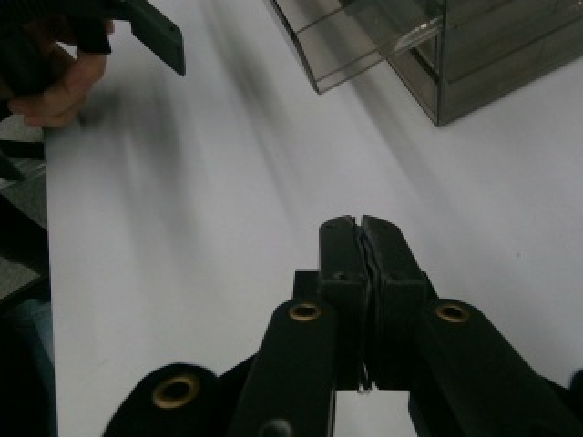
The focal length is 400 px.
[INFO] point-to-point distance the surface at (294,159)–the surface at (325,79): 9.0 cm
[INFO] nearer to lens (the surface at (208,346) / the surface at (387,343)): the surface at (387,343)
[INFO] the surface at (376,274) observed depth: 7.8 cm
